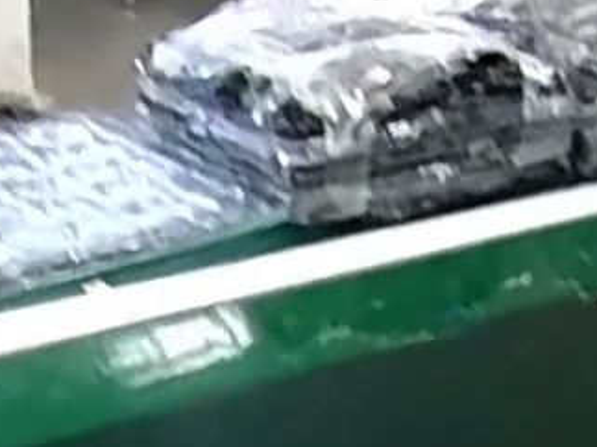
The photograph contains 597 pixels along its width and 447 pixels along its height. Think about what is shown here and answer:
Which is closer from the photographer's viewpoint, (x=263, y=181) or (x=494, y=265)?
(x=263, y=181)

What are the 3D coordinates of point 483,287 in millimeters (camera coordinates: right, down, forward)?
(156, 54, 1002)

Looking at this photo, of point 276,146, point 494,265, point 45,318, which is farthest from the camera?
point 494,265

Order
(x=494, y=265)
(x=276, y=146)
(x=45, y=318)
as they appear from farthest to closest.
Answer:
(x=494, y=265) → (x=276, y=146) → (x=45, y=318)

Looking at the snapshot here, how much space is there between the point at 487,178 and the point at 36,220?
383 millimetres

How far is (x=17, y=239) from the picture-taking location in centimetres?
77.2

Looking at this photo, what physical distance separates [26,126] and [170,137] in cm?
13.1

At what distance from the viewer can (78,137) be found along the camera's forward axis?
1001 millimetres

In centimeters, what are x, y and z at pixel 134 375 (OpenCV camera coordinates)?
(-11.4, 10.6, 82.5)

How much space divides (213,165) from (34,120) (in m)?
0.192

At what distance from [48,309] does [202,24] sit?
1.282 ft

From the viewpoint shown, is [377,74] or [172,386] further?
[377,74]

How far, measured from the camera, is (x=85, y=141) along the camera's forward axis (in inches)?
38.94

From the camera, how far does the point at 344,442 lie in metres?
1.298

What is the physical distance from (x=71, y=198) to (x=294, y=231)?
0.548 ft

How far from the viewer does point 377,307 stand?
0.966 metres

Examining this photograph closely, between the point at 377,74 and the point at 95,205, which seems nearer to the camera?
the point at 95,205

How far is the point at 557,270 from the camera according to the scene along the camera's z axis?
1113mm

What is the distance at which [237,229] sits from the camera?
853 millimetres

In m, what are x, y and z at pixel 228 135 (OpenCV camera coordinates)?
(-0.054, -0.068, 0.924)

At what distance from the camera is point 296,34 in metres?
1.000

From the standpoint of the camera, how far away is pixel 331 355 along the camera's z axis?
963 millimetres

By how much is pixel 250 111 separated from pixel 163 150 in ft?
0.353
